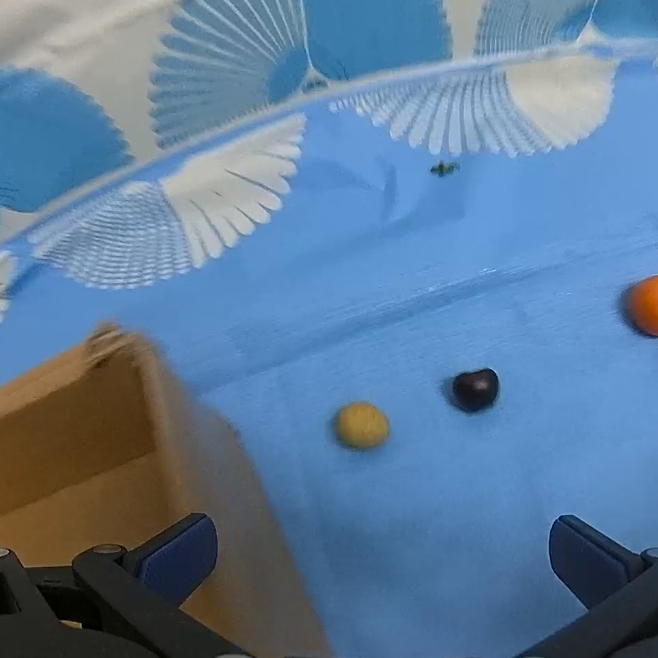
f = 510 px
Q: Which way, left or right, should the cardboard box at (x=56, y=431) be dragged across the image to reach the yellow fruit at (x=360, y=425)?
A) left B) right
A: B) right
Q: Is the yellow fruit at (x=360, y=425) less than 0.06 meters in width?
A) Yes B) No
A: A) Yes
